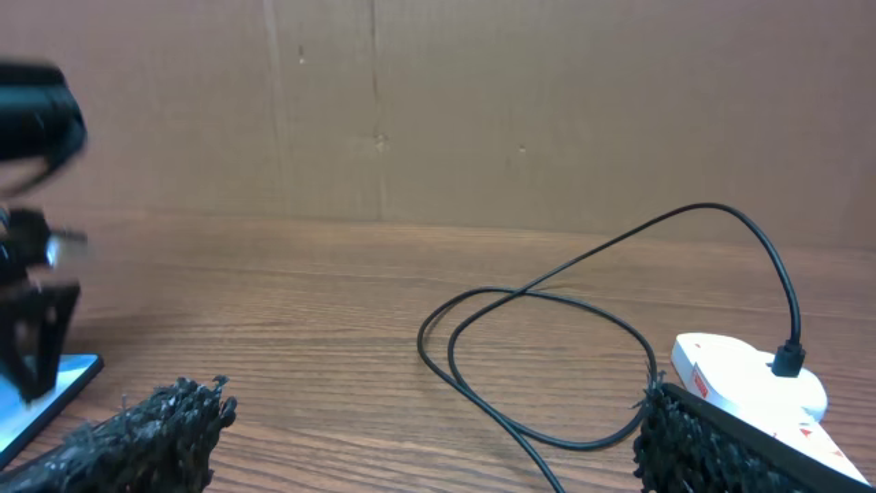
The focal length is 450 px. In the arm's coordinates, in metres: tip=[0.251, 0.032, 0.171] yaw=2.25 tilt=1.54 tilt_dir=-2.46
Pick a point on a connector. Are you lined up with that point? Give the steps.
Connector: pixel (789, 355)
Spot straight below the gripper: below the picture
Offset right in the picture ≈ 0.229 m
Offset up in the picture ≈ 0.157 m
Picture right, in the arm's axes = (cos(yaw), sin(yaw)) = (cos(2.25), sin(2.25)) = (-0.628, 0.778)
Picture up, in the arm's axes = (-sin(yaw), cos(yaw)) = (-0.778, -0.628)
Move = offset right × picture right + offset up × picture up = 0.229 × (-0.628, 0.778) + 0.157 × (-0.778, -0.628) = (-0.266, 0.080) m
Goal = tip + move = (0.251, 0.032) + (-0.266, 0.080) = (-0.015, 0.112) m
Length of the move = √((-0.266)² + 0.080²) = 0.278 m
Lined up (within 0.02 m)? 0.278 ≥ 0.02, so no
